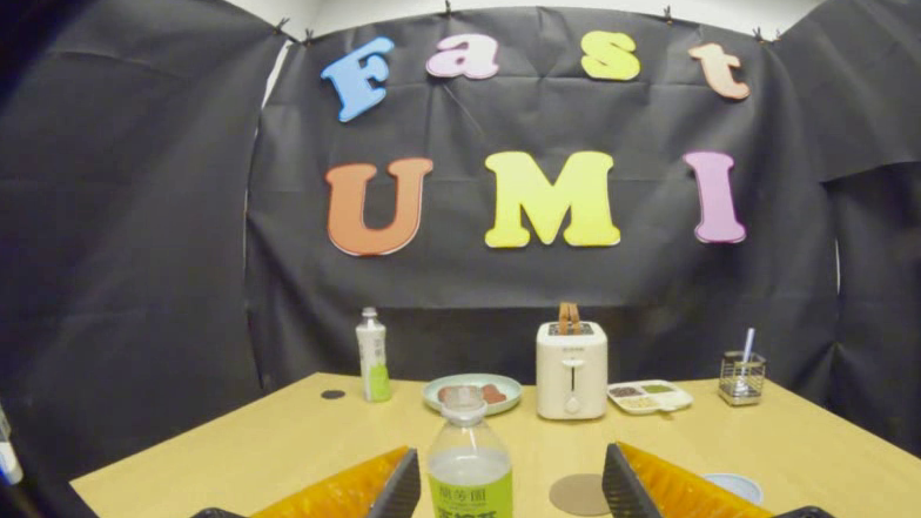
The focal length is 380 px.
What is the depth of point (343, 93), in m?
0.92
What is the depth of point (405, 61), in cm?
93.4
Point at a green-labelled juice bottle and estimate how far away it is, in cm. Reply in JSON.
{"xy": [468, 466], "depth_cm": 22.0}
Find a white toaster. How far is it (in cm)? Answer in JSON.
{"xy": [572, 351], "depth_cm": 61.9}
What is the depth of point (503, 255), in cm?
94.7
